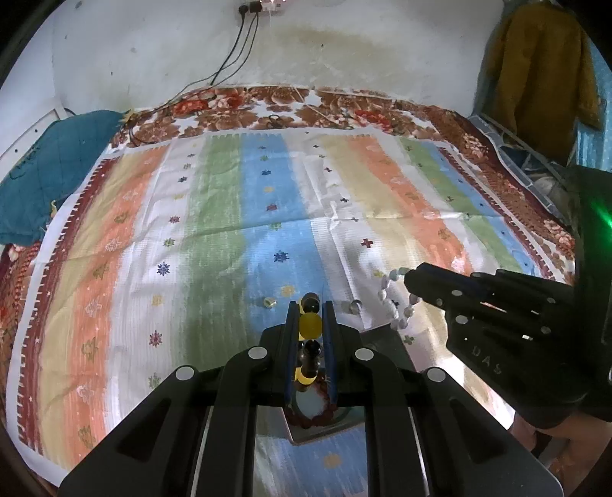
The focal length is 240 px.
[request] Which object has the greater depth, the point at 279,311 or the point at 349,139? Return JSON.
[reply] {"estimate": "point at 349,139"}
[request] Which object has the greater depth, the point at 375,151 or the point at 360,114? Return JSON.
[reply] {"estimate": "point at 360,114"}
[request] Which object has the greater depth, the point at 336,177 or the point at 446,273? Return JSON.
[reply] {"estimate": "point at 336,177"}
[request] How far does the point at 406,172 lie from the point of view of this shot (millimetres)? Return JSON.
[reply] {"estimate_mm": 592}
